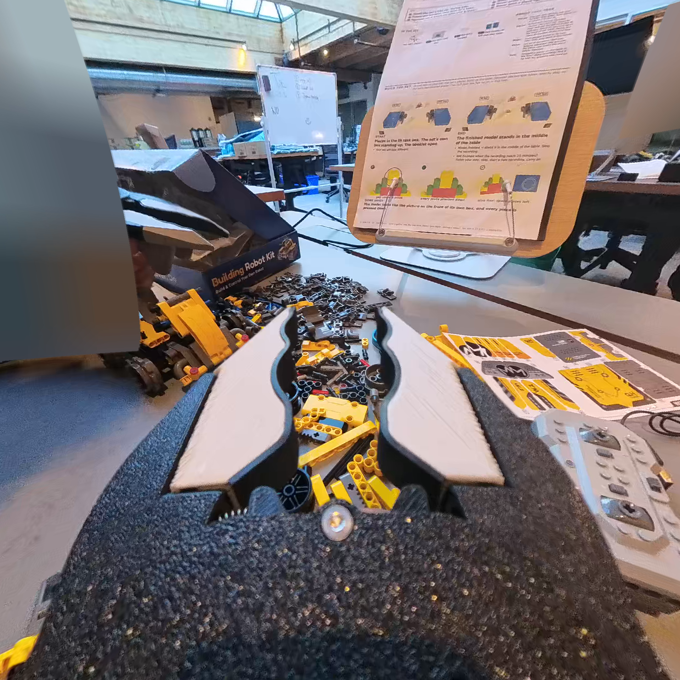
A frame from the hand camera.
Operator: Would the point at column 574, row 97 be farther from the viewpoint than the point at column 579, row 238? Answer in JSON.
Robot: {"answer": false}
Operator: What depth does the camera see the point at column 620, row 506 at (centimeters)? Answer in JSON.
Robot: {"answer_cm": 14.8}
Operator: The point at column 418, row 67 or the point at column 663, row 664, which one's closer? Answer in JSON.
Robot: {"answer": "point at column 663, row 664"}
Operator: Need the closer of the point at column 617, row 161 and the point at column 531, row 27 to the camera. Answer in JSON.
Robot: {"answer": "point at column 531, row 27"}
Operator: Now find how far the point at column 418, row 67 is from the point at column 620, row 506. Give it in centimeters. Answer in JSON.
Robot: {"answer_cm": 61.9}
Operator: I'm wondering how far the point at column 617, row 161 is from the point at column 574, row 97. Give it in centimeters. Answer in JSON.
Robot: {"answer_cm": 147.6}
